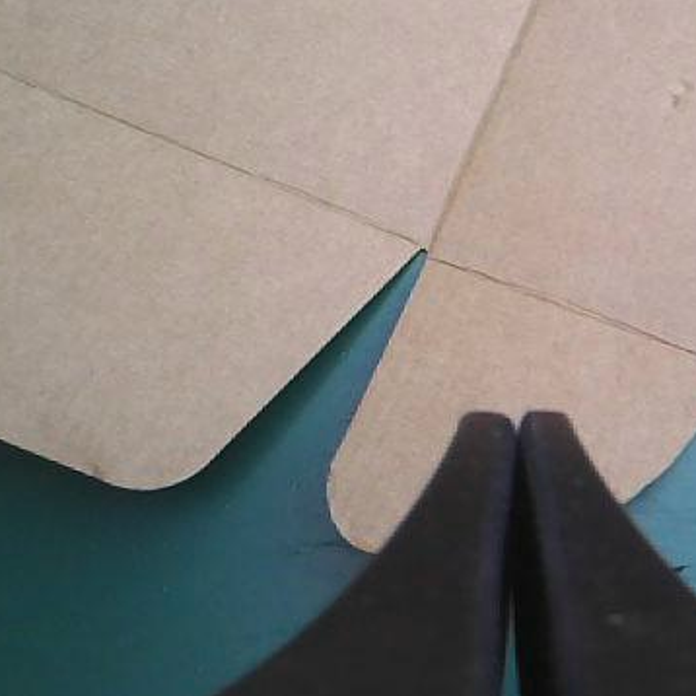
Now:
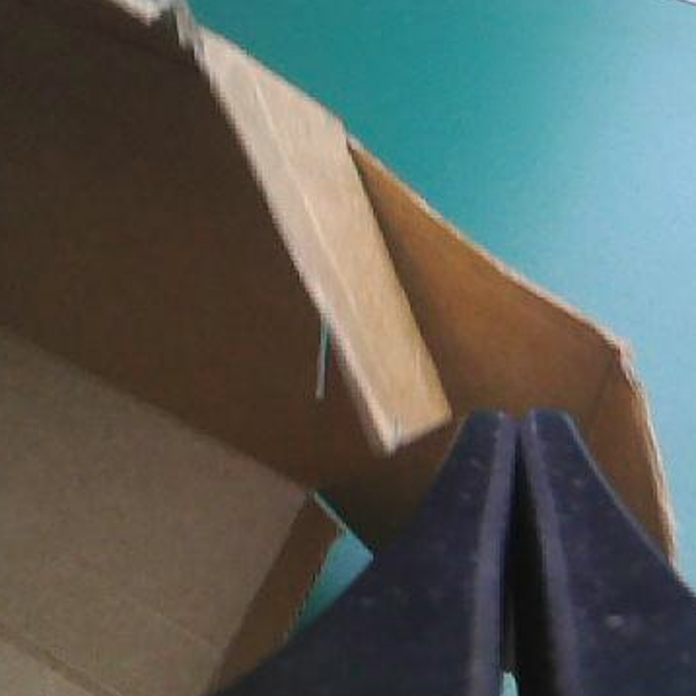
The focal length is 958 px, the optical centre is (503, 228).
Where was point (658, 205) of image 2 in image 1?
out of view
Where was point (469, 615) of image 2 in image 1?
on the gripper
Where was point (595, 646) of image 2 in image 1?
on the gripper
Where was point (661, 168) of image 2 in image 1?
out of view
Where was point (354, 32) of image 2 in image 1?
out of view
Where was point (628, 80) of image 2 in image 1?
out of view
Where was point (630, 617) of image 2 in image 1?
on the gripper
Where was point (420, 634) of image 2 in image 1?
on the gripper
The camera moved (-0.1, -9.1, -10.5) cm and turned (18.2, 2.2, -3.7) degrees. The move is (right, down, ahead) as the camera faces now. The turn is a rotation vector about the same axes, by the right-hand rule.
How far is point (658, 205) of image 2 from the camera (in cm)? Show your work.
In image 1: out of view, so can't triangulate
Depth ≈ 57.3 cm
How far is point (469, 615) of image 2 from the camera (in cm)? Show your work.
In image 1: it moves with the camera, so can't triangulate
Depth ≈ 7.5 cm
